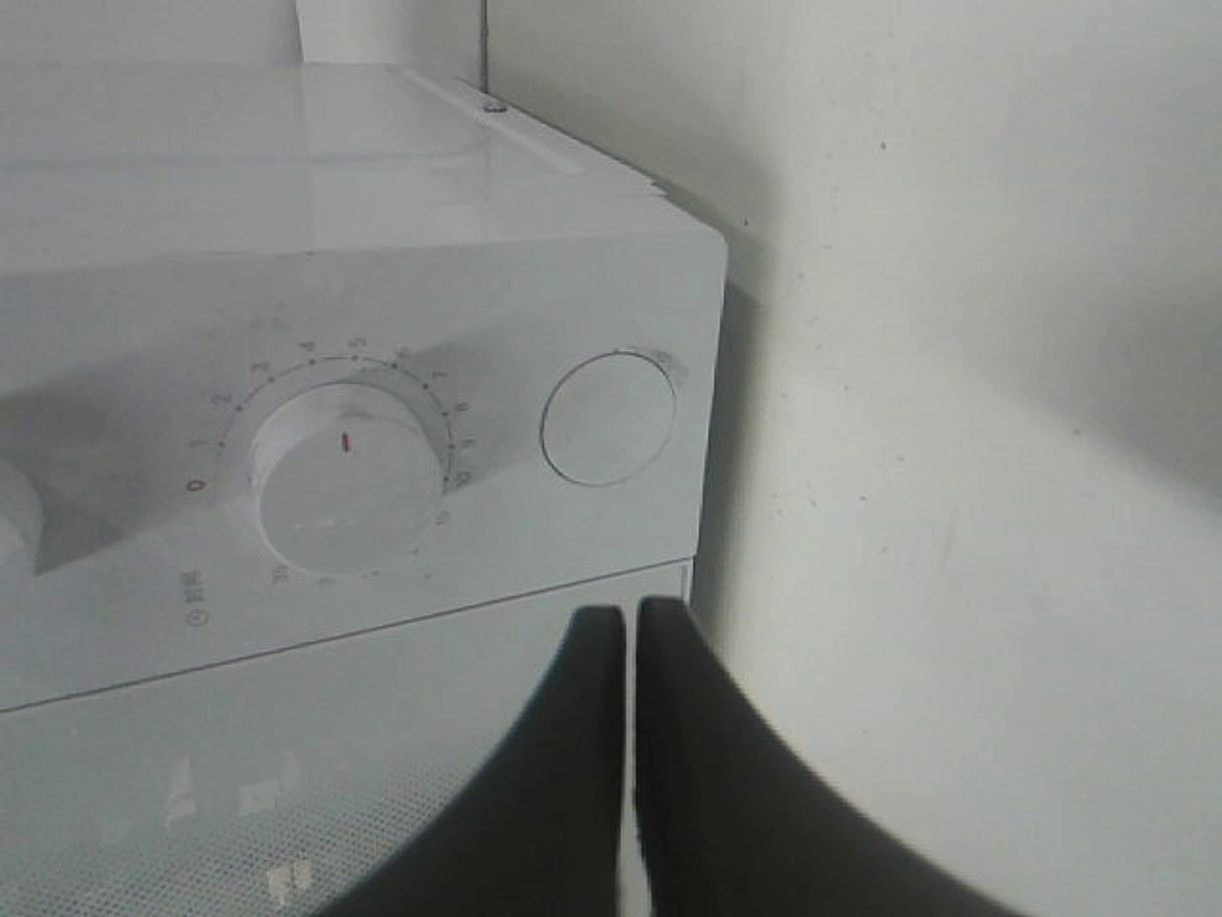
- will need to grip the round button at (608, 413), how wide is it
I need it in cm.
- ~3.6 centimetres
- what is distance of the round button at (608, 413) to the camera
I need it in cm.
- ~22.9 centimetres
